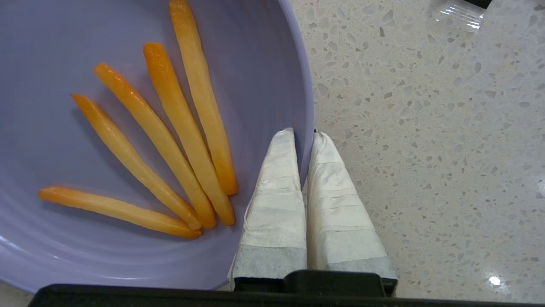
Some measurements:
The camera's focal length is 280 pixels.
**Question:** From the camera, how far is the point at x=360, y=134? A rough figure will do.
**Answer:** 14 centimetres.

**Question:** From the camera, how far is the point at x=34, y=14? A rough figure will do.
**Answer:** 13 centimetres.

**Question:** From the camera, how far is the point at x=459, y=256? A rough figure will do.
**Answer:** 16 centimetres.

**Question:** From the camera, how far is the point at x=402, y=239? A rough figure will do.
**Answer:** 16 centimetres.

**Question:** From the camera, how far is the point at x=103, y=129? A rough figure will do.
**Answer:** 14 centimetres.

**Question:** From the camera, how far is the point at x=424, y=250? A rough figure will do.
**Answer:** 16 centimetres.

